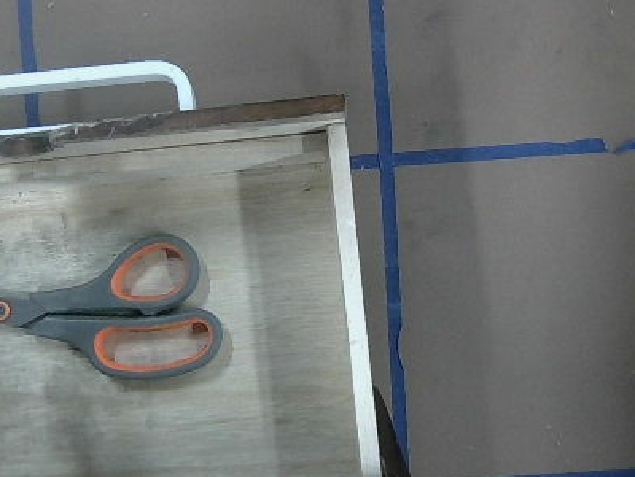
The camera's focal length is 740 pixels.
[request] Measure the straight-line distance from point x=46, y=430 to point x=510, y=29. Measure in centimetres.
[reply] Straight line: 39.7 centimetres.
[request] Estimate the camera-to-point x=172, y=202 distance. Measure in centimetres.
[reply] Its depth is about 41.5 centimetres.
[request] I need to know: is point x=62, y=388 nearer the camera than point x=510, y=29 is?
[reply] yes
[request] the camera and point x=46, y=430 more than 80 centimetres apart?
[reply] no
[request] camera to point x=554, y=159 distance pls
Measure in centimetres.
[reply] The depth is 52.3 centimetres.
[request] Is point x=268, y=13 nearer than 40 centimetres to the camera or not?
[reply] no
